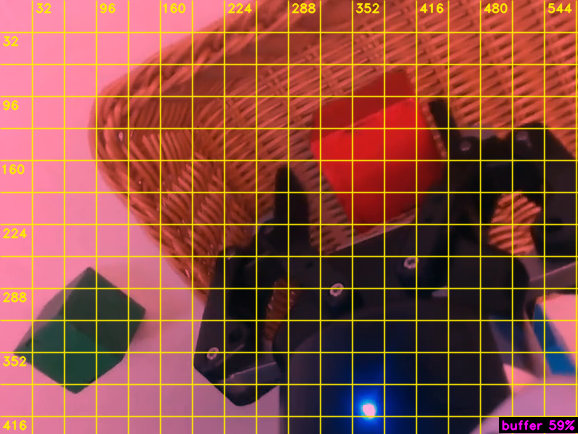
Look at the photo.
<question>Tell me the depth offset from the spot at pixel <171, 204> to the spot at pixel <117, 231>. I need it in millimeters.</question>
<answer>76mm</answer>
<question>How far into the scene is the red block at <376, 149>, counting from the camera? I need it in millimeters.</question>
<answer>238mm</answer>
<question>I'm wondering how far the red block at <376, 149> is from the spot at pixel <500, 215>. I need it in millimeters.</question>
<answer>108mm</answer>
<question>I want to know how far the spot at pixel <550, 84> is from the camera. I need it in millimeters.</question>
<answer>273mm</answer>
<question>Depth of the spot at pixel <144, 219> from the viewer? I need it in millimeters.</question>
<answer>267mm</answer>
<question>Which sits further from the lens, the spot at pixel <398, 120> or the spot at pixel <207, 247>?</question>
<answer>the spot at pixel <207, 247></answer>
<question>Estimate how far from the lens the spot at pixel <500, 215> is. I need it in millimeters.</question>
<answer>307mm</answer>
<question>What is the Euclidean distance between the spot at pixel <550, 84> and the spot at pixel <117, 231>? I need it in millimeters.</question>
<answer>261mm</answer>
